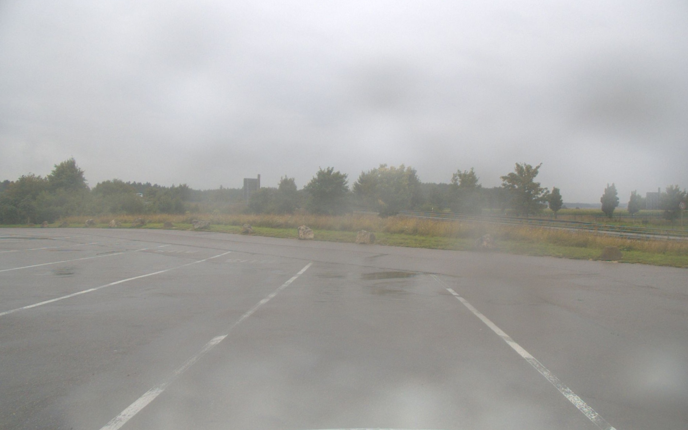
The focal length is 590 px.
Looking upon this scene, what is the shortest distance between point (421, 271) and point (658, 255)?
27.8 ft

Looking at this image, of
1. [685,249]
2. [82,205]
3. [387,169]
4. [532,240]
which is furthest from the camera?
[82,205]

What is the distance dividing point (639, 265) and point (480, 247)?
650cm

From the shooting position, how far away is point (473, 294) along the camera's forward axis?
453 inches

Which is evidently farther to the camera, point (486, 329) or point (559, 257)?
point (559, 257)

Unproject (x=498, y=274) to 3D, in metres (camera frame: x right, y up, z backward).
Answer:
(4.11, -1.51, -15.58)

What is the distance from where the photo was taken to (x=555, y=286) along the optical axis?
42.4ft

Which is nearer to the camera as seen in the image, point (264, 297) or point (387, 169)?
point (264, 297)

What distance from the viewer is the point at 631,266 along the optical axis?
1681cm

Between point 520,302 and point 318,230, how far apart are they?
23.4 metres

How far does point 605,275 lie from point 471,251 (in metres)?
8.24

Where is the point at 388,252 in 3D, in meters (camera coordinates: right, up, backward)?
(1.68, -1.35, -22.37)

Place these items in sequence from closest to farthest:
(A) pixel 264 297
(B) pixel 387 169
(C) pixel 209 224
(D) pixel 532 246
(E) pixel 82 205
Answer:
(A) pixel 264 297 → (D) pixel 532 246 → (C) pixel 209 224 → (B) pixel 387 169 → (E) pixel 82 205

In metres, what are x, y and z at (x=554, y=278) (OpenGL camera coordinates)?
(5.22, -1.49, -14.48)

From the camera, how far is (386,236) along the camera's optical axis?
28.4 m

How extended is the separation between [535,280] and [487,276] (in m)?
1.30

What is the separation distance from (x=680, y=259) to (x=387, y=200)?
4633cm

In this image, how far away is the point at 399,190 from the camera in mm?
64124

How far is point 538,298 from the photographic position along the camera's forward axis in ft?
35.7

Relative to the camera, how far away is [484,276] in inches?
597

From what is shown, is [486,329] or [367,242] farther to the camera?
[367,242]

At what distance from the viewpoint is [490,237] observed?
892 inches

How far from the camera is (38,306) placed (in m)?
9.45
